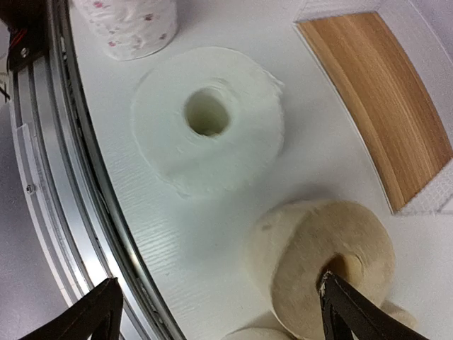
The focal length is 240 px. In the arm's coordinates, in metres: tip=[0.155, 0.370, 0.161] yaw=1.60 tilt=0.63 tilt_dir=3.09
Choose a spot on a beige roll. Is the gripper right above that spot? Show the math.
Beige roll: at (318, 263)
Going straight down, the gripper lands at: (211, 245)
Error right in the image: about 0.071 m
Error up in the image: about -0.002 m
Image right, in the arm's axes = (cos(yaw), sin(yaw)) = (cos(1.60), sin(1.60)) = (-0.029, 1.000)
Image up, in the arm's axes = (-sin(yaw), cos(yaw)) = (-1.000, -0.029)
Move = error right * image right + error up * image up = 0.071 * (-0.029, 1.000) + (-0.002) * (-1.000, -0.029) = (0.000, 0.071) m
New position = tip + move = (0.155, 0.370) + (0.000, 0.071) = (0.155, 0.441) m
Length of the move = sqrt(0.000^2 + 0.071^2) = 0.071 m
Lined up (within 0.02 m)? 0.071 >= 0.02, so no
